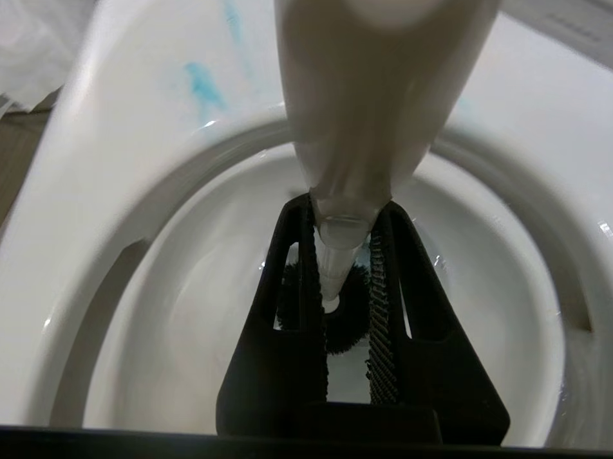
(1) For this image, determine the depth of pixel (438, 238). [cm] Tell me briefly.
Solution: About 31.4 cm from the camera.
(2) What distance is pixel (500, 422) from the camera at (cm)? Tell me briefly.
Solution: Pixel (500, 422) sits about 7.2 cm away.
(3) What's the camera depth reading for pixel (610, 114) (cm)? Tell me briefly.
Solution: Somewhere near 18.3 cm.
